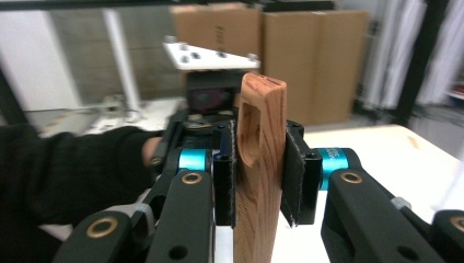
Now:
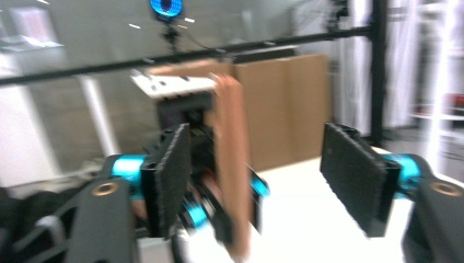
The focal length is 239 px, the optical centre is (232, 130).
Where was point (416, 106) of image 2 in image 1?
[455, 84]
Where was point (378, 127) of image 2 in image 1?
[408, 102]
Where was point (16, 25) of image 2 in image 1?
out of view
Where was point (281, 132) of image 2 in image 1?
[302, 92]
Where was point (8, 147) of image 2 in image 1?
[32, 72]
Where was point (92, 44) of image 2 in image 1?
out of view
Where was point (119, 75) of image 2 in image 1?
[141, 9]
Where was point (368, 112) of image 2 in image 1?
[401, 85]
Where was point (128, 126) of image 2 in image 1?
[147, 65]
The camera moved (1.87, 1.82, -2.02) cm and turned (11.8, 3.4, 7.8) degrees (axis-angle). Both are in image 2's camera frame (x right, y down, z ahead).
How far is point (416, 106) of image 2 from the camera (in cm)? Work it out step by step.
Same point in image 1: (455, 84)
Lens distortion: small
With the camera's turn undone = (455, 84) rotated by (-11.8, -3.4, -7.8) degrees = (420, 108)
Shift in x = 420 - 416 = 4 px, too small to triangulate
Estimated depth ~ 246.5 cm
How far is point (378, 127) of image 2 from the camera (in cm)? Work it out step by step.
Same point in image 1: (408, 102)
Lens distortion: small
With the camera's turn undone = (408, 102) rotated by (-11.8, -3.4, -7.8) degrees = (383, 130)
Shift in x = 383 - 378 = 5 px, too small to triangulate
Estimated depth ~ 134.7 cm
